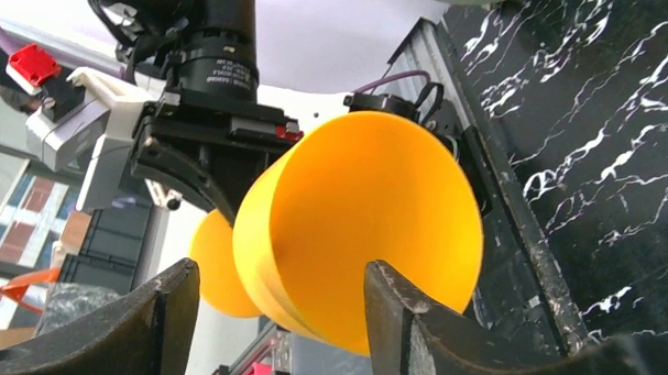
Query: Relative to the hand, does the yellow cup at column 363, row 198 fall on the left or right? Tell me briefly.
Result: Right, judging by the image.
Query: How far in front of the tool tip does the yellow cup at column 363, row 198 sit along the gripper's axis, ignoring sideways offset in inches? Answer in a sentence.
Result: That'd be 1.4 in.
